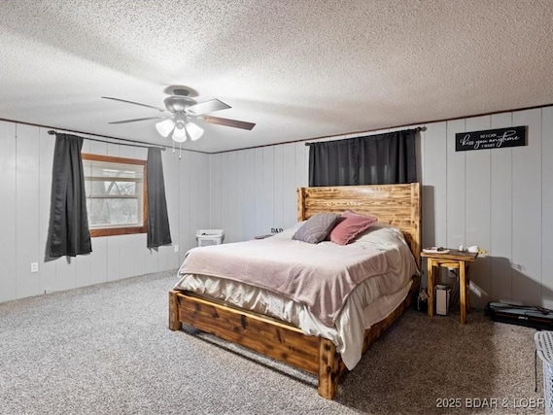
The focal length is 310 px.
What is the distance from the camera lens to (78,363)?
229 cm

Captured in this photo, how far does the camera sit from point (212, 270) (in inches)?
108

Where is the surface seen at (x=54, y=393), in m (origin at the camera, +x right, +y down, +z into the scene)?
(-1.41, 1.18, 1.94)

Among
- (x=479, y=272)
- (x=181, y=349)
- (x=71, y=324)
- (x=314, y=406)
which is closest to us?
(x=314, y=406)

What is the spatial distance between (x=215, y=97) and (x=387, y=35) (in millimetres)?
1625

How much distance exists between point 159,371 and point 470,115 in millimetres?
4054

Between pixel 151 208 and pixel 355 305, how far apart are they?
4.01 m

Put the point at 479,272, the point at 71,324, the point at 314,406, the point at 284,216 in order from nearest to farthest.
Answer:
1. the point at 314,406
2. the point at 71,324
3. the point at 479,272
4. the point at 284,216

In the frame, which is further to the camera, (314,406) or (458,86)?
(458,86)

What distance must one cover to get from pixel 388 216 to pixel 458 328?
58.6 inches

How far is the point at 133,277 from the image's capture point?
4.90 metres

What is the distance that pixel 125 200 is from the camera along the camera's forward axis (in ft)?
16.2

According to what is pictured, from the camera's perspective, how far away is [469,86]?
277 centimetres

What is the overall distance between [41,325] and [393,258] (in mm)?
3475

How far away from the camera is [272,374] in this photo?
2215 mm

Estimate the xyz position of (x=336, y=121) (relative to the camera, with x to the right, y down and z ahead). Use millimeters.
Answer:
(744, -1064, 3928)

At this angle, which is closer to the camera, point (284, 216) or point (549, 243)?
point (549, 243)

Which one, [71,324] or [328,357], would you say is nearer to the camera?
[328,357]

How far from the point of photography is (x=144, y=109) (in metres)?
3.33

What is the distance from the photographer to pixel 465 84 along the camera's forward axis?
2696mm

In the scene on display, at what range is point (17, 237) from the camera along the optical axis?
12.4 feet

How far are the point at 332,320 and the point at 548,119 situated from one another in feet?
10.6

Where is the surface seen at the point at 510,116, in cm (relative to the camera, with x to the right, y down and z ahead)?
(255, -100, 353)
